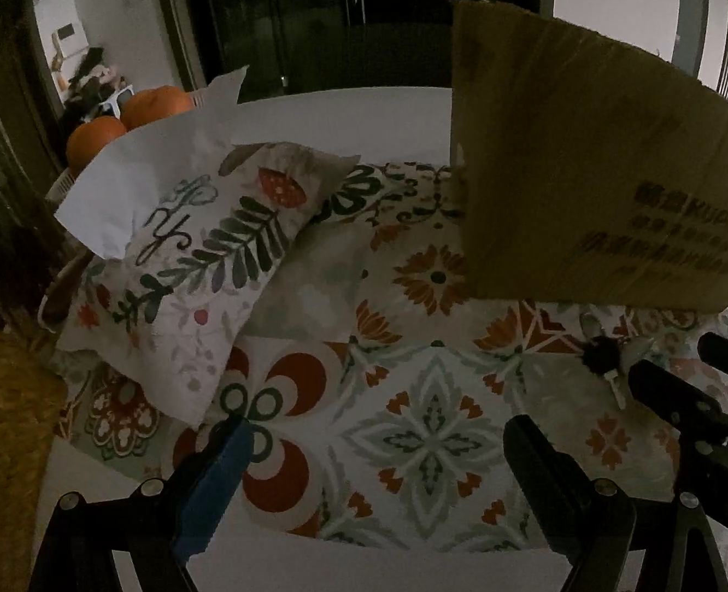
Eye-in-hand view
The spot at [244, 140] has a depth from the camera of 385 mm.
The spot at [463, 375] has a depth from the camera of 157 mm.
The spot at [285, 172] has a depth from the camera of 202 mm.
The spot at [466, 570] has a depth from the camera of 98 mm.
